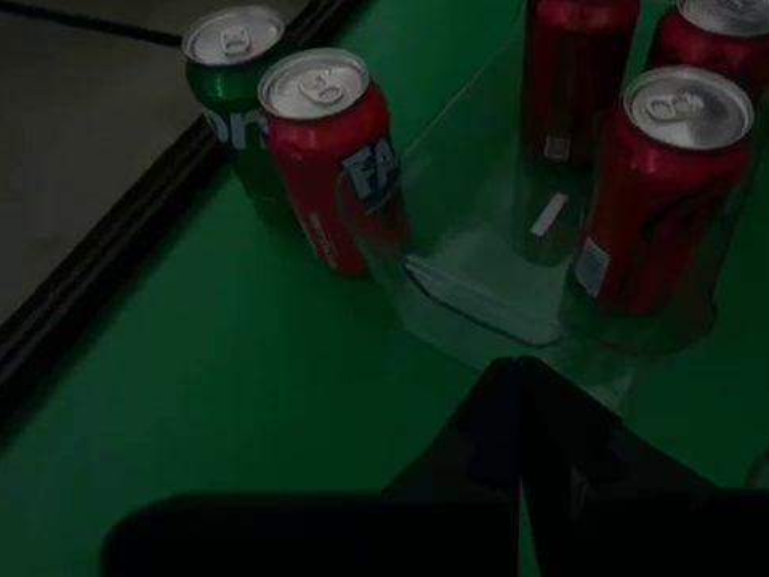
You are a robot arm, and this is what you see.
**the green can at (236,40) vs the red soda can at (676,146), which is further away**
the green can

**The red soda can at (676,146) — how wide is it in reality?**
Somewhere near 0.057 m.

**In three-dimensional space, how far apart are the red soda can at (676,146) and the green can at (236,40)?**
Roughly 0.230 m in a straight line.

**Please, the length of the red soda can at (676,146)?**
around 0.133 m

